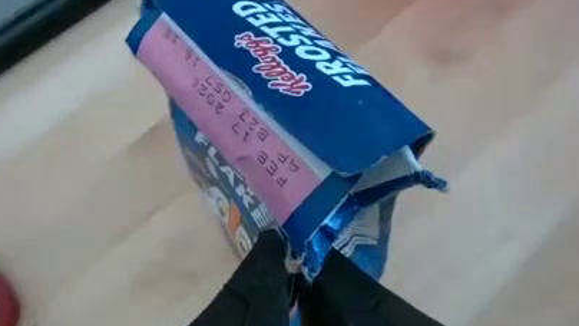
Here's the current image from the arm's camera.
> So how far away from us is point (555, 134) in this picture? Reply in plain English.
Around 0.25 meters.
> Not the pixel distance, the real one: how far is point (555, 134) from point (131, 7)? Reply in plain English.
0.27 meters or so.
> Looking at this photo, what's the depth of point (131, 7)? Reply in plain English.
Estimated at 0.32 meters.
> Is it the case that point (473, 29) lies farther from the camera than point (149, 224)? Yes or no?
yes
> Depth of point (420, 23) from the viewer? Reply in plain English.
I'd say 0.29 meters.
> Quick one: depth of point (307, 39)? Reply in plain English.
Its depth is about 0.09 meters.
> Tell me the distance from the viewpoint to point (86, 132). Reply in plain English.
The camera is 0.27 meters from point (86, 132).
